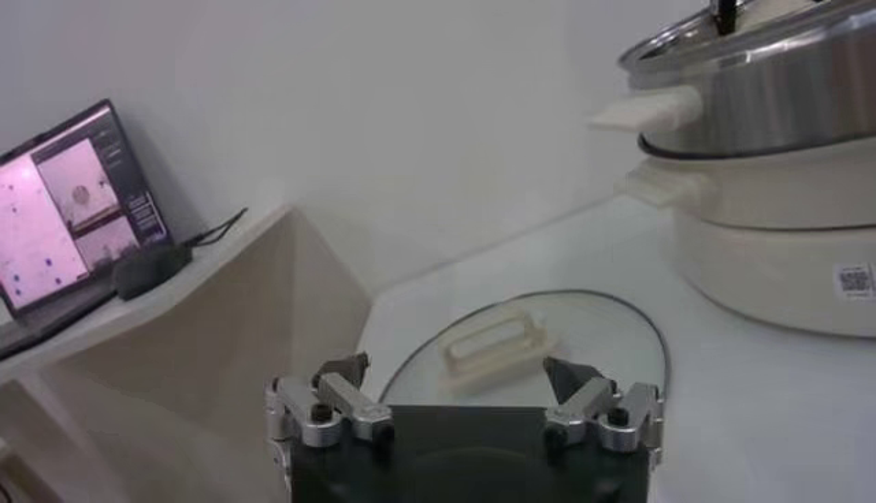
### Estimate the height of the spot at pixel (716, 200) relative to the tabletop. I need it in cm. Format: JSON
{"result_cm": 12}

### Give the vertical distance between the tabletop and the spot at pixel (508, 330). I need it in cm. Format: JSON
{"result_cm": 4}

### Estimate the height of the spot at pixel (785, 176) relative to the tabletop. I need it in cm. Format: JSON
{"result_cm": 13}

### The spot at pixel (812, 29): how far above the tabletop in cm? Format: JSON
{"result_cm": 21}

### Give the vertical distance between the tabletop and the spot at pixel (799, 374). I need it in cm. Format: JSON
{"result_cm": 0}

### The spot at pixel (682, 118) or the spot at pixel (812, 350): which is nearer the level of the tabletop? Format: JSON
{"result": "spot at pixel (812, 350)"}

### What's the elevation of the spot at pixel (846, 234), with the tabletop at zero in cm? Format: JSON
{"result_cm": 9}

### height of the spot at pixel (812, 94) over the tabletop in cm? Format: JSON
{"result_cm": 18}

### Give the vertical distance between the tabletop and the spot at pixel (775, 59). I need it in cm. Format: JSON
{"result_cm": 20}

